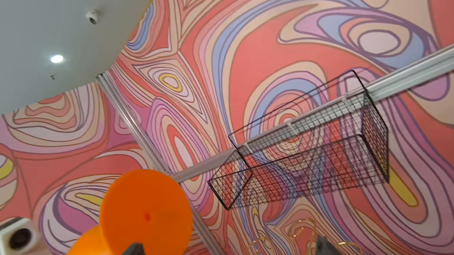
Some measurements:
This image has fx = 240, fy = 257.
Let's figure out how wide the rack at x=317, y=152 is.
Approx. 252 millimeters
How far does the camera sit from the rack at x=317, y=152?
Approx. 608 millimeters
